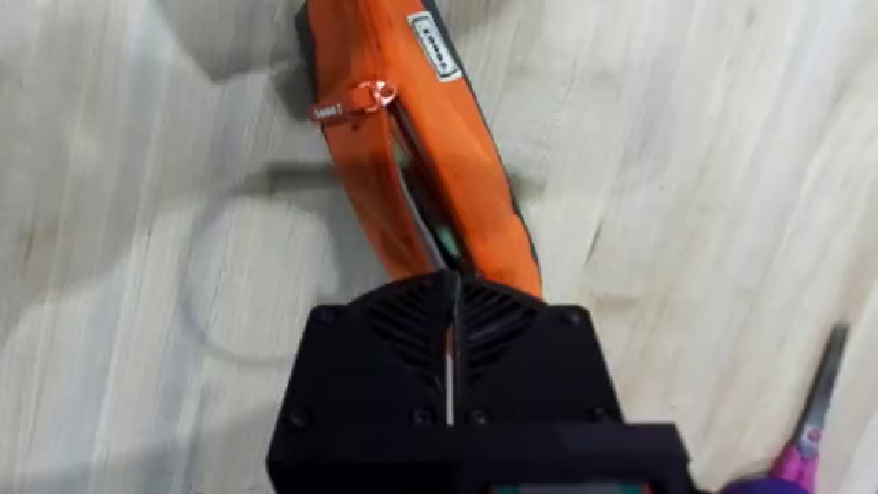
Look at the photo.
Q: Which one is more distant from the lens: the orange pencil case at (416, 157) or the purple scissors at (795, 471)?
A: the purple scissors
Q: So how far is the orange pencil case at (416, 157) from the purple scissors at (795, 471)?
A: approximately 15.6 inches
